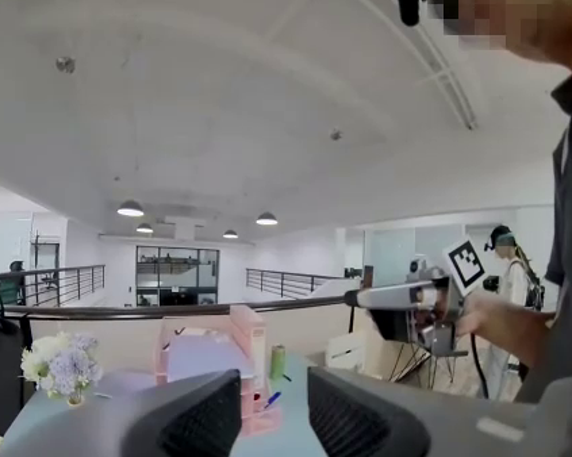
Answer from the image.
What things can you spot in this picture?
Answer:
Flowers, pink organizer, blue pen, ceiling lamps, railings, handheld device, people, gripper fingers
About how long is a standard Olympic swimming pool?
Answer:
50 meters
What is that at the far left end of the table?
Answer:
A bunch of pale purple and white flowers
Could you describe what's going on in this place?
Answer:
This looks like a bright indoor space with white walls, hanging lamps and dark railings. A table in front holds flowers and desk items, while a person on the right holds a device with a black-and-white marker on it. Another person wearing headgear stands farther back.
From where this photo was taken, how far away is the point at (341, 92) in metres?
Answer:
2.76 m
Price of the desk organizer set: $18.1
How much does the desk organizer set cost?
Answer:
$18.1
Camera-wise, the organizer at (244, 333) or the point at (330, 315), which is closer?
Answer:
the organizer at (244, 333)
